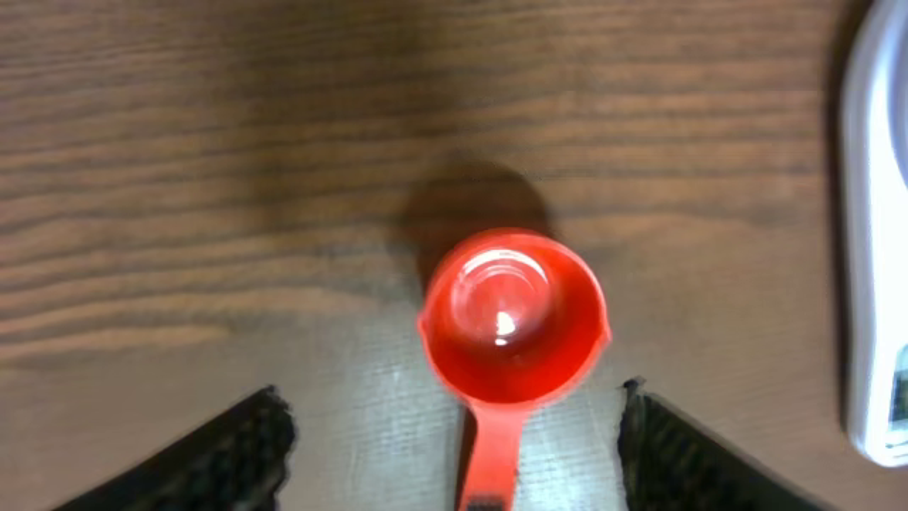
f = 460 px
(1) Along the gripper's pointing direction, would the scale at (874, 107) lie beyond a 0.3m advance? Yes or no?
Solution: no
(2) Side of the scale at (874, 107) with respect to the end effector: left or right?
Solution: right
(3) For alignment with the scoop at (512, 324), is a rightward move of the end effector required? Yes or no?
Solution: yes
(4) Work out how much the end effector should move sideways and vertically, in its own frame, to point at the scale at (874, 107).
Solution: right by 15.9cm, then up by 4.7cm
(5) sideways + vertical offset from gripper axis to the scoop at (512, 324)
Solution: right by 2.3cm, then down by 3.4cm
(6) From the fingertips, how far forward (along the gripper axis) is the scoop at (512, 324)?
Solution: 8.3cm
